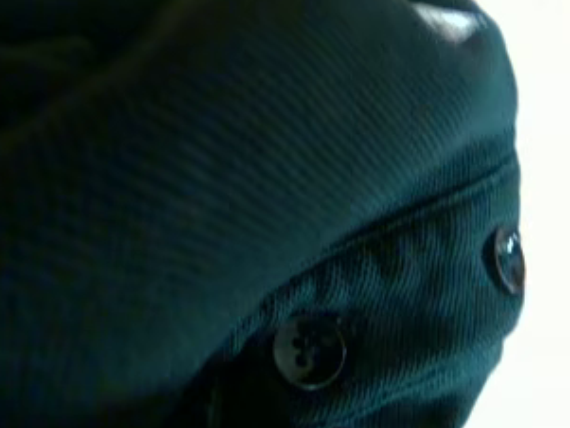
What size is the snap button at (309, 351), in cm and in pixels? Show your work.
Real size ~ 1.2 cm
Edge pixels: (309, 317), (309, 391)
Size in the image = 391 - 317 = 74 px
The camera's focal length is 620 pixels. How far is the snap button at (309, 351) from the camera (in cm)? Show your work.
Depth = focal length * real size / size in the image = 620 * 1.2 / 74 = 10.1 cm
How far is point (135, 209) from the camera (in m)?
0.071
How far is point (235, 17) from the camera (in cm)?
8.0
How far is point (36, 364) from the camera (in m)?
0.069
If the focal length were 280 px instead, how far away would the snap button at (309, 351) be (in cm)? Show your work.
Depth = focal length * real size / size in the image = 280 * 1.2 / 74 = 4.5 cm
